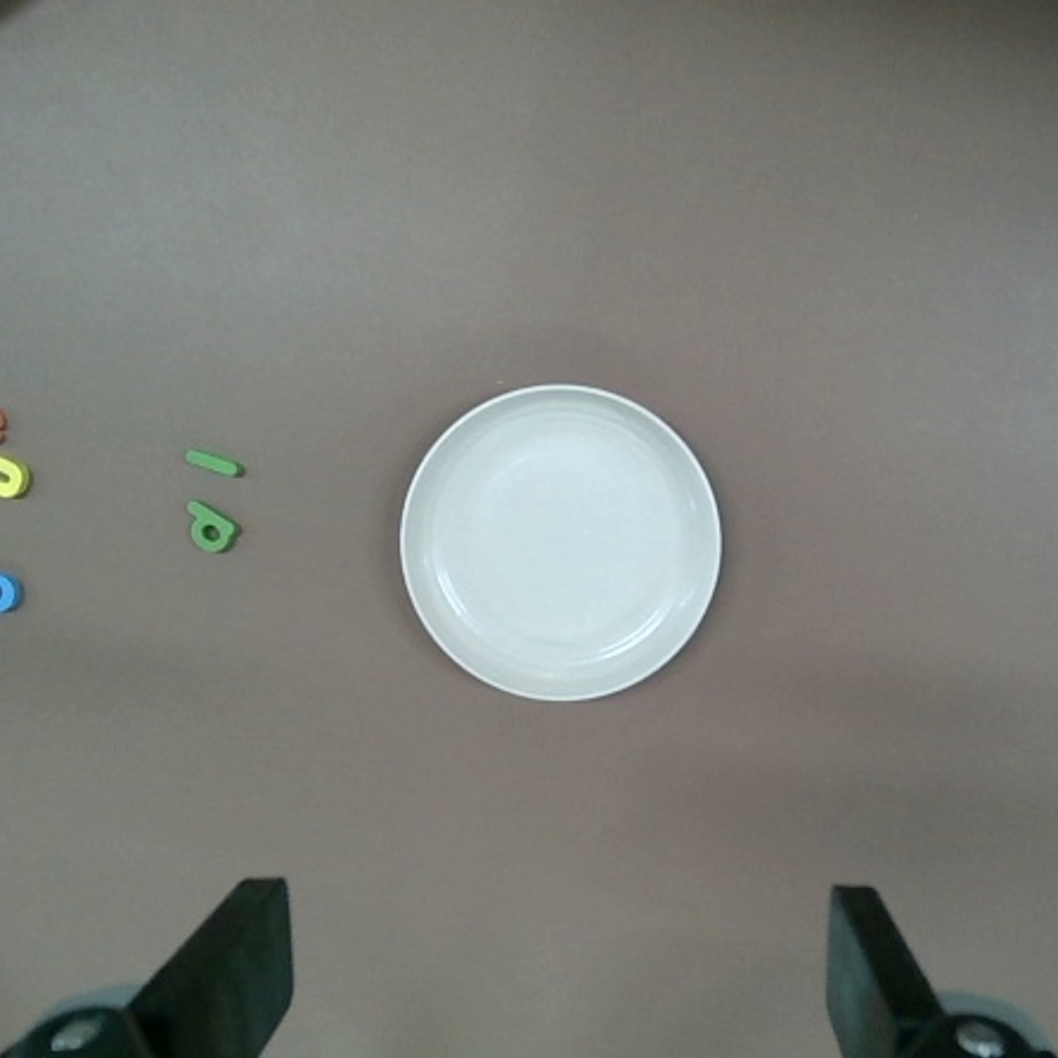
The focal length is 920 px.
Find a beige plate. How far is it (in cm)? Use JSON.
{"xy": [562, 543], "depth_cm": 58.9}
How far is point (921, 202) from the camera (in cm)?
56.3
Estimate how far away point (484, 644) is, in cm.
59.3
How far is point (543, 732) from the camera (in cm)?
61.6
